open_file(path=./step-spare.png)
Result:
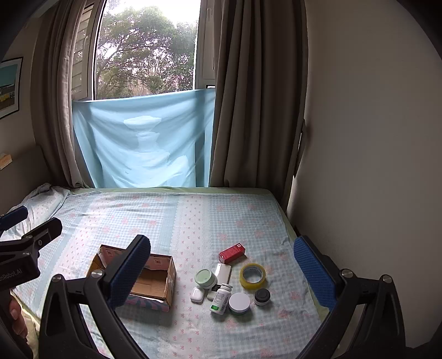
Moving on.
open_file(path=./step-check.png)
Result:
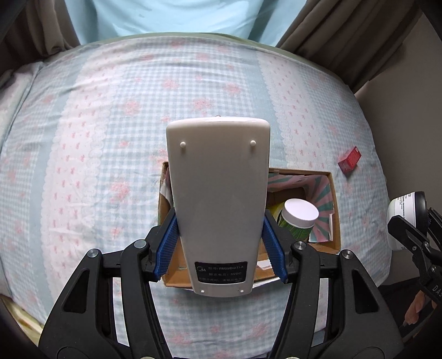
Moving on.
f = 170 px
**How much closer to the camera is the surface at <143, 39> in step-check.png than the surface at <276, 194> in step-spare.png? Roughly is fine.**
624 mm

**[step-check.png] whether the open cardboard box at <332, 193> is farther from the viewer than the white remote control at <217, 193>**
Yes

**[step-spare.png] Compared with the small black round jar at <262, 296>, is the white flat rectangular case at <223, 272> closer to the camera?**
No

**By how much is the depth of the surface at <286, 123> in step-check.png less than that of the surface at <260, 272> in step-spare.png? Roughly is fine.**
109 mm

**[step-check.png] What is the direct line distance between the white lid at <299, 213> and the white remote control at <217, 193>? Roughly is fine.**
234 mm

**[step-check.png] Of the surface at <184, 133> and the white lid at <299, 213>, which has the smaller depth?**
The surface at <184, 133>

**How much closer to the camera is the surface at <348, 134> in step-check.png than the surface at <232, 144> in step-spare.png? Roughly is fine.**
389 mm

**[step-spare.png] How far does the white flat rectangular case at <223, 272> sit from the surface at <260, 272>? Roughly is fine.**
132 mm

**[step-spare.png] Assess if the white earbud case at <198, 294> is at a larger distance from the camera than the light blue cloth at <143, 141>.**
No

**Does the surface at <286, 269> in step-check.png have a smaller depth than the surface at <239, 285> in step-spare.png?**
Yes

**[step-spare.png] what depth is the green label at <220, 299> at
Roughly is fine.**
426 mm

